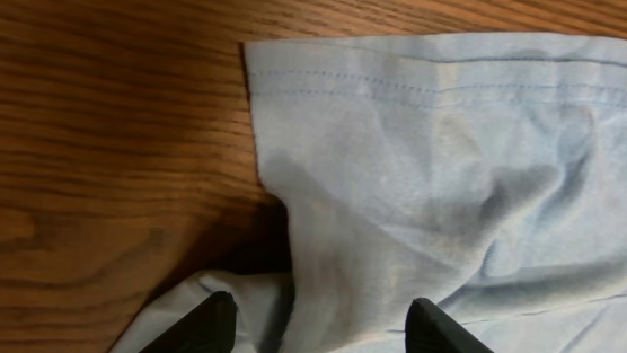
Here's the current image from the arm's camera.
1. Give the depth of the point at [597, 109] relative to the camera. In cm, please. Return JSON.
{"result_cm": 14.9}
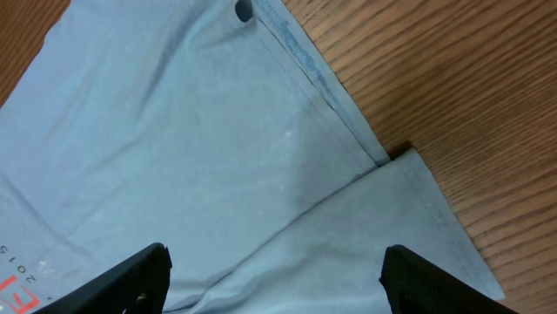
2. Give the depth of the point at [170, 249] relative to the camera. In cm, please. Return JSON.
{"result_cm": 28.3}
